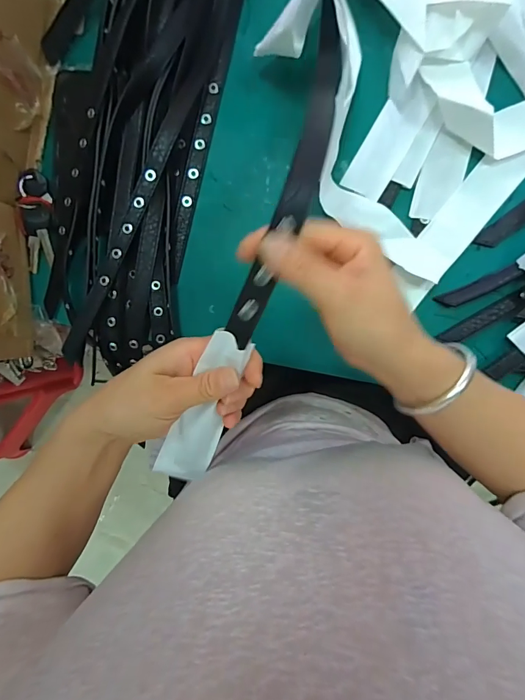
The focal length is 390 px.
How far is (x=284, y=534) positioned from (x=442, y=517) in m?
0.10

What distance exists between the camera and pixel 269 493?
282 millimetres

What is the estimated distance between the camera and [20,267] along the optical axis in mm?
436

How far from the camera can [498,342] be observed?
40.7 cm

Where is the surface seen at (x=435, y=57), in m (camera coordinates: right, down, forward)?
(0.167, -0.283, 0.380)

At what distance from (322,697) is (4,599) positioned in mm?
254

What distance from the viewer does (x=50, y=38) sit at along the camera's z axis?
1.356 ft

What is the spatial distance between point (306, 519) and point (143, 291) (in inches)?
11.33

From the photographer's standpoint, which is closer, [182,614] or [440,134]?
[182,614]

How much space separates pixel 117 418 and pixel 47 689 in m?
0.15

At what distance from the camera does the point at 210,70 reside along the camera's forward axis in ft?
1.35

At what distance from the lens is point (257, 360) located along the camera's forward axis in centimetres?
28.3

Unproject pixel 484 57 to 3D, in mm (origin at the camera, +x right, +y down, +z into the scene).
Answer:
(220, -290, 389)

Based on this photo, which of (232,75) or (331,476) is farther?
(232,75)

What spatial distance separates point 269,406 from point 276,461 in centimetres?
18.8

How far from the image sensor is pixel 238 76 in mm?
416

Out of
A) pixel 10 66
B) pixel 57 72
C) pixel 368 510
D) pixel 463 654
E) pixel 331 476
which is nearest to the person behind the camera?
pixel 463 654

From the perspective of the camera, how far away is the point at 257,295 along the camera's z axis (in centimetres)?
26.1

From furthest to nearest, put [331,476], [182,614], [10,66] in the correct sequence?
[10,66], [331,476], [182,614]

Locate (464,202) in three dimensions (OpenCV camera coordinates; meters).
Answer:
(0.207, -0.151, 0.402)

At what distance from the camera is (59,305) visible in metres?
0.45

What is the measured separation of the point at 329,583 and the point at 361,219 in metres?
0.32

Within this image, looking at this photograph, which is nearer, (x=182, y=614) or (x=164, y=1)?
(x=182, y=614)
